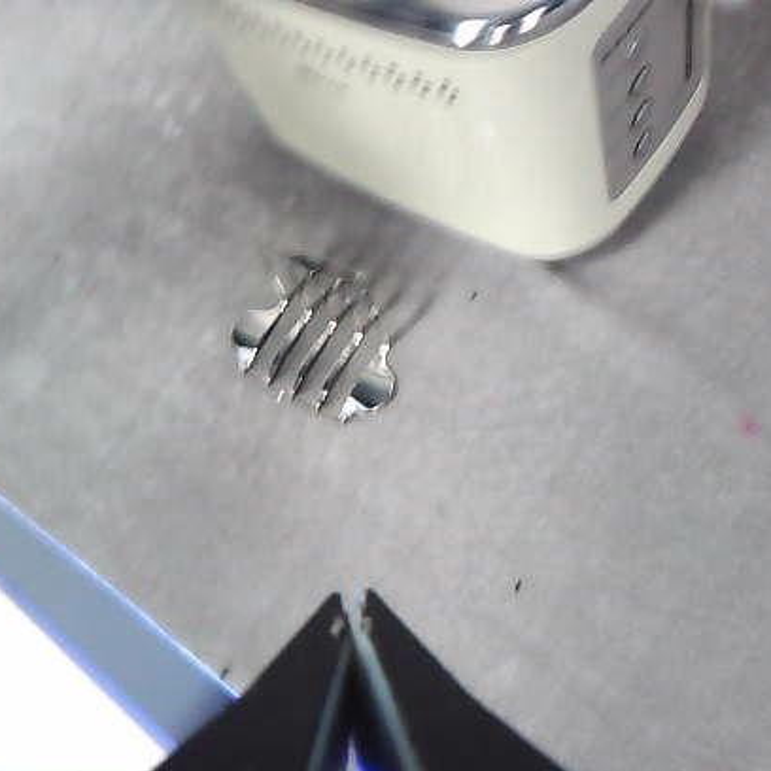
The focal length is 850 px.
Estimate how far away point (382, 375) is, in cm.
47.9
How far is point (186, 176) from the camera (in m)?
0.583
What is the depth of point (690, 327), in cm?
42.7
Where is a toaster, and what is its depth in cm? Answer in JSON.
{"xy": [520, 121], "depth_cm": 34.6}
